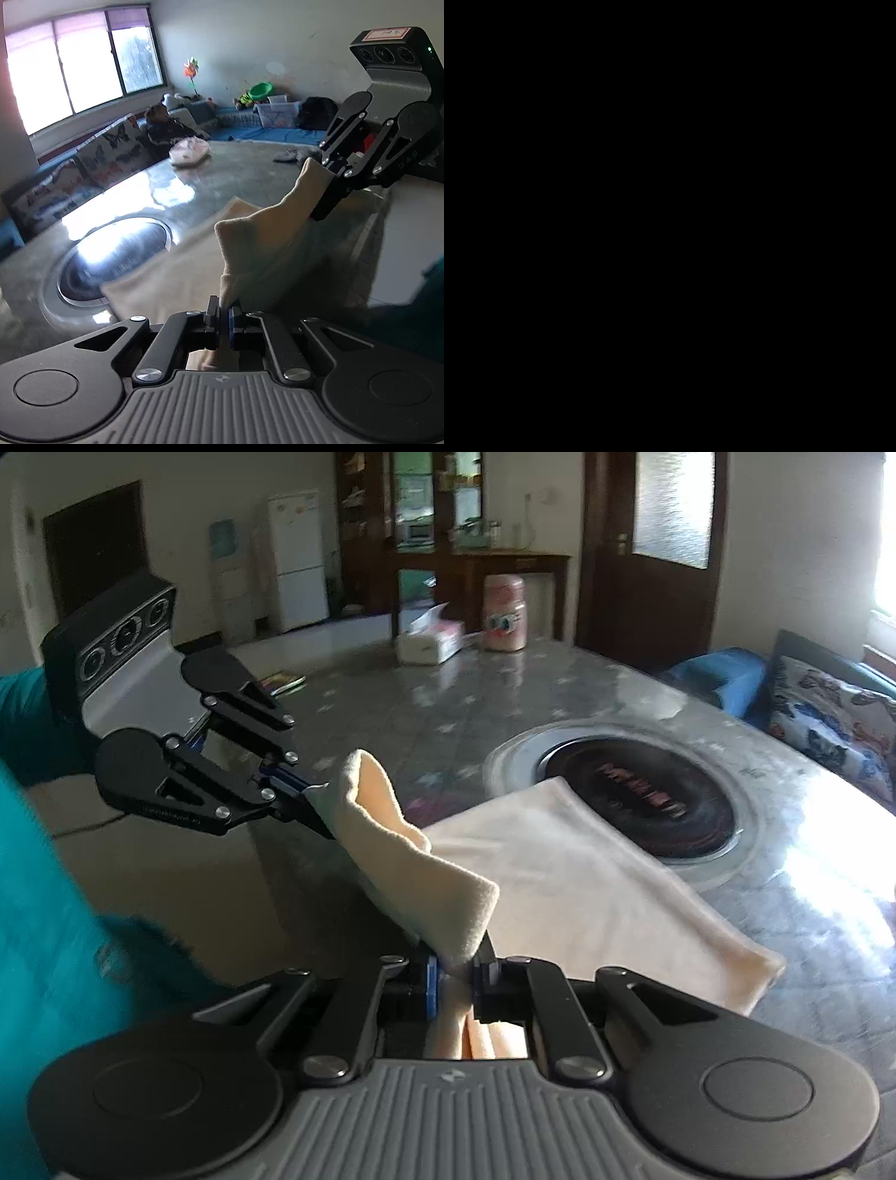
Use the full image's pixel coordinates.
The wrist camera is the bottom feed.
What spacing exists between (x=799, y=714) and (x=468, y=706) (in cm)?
147.5

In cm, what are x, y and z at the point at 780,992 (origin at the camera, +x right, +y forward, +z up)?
(25.7, 24.4, -13.2)

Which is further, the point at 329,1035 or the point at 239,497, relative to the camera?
the point at 239,497

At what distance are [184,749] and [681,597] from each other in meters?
2.507

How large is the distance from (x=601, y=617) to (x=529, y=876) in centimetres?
257.2

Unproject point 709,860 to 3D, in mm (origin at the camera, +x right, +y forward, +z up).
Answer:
(249, 361, -41)

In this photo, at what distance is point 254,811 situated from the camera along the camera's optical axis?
0.731ft

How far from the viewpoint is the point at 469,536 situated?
7.798 feet

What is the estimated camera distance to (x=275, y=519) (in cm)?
313.7

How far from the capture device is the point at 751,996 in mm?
237

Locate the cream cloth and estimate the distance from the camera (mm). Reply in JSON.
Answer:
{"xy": [576, 875], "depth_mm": 347}

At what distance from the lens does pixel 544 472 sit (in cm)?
202.6

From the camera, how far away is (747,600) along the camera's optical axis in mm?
1527

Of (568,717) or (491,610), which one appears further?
(491,610)

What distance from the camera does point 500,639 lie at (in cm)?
81.9

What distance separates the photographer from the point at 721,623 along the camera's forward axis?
1.693 m

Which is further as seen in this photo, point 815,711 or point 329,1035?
point 815,711

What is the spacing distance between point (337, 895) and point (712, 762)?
494 mm
